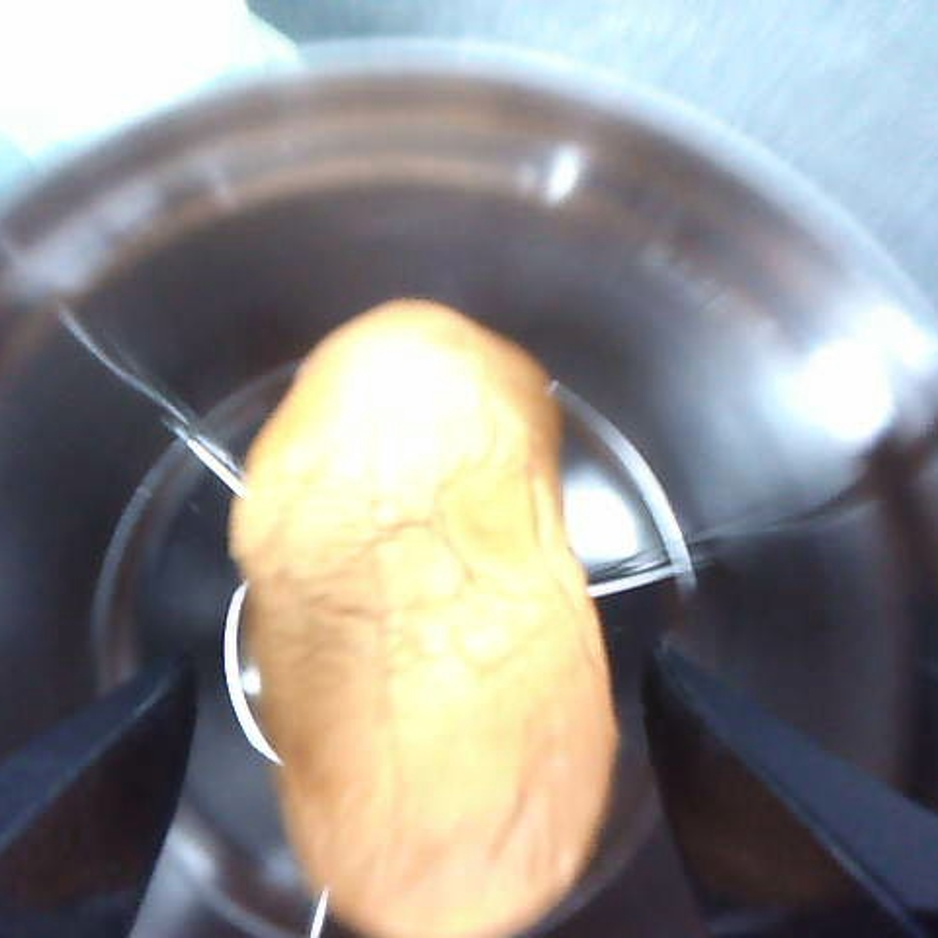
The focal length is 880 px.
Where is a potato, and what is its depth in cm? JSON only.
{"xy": [432, 712], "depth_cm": 10.8}
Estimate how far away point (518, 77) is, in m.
0.112
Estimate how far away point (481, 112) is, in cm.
11.3
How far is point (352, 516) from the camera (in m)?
0.112
